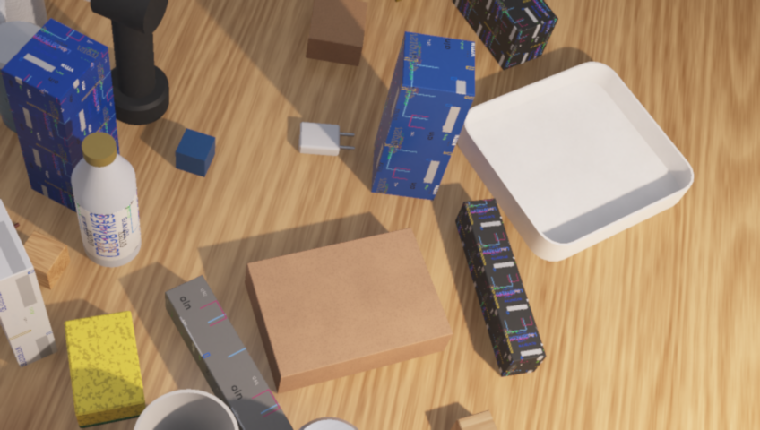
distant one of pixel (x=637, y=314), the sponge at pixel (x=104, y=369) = Pixel (x=637, y=314)
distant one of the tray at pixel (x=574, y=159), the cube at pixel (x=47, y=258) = The tray
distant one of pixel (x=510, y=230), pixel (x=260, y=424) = Pixel (x=510, y=230)
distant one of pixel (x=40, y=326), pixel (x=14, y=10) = Pixel (x=14, y=10)
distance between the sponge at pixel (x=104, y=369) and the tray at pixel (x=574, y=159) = 23.6 inches
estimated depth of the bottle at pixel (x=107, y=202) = 36.6 inches
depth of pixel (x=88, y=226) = 38.3 inches
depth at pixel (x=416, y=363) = 40.9 inches
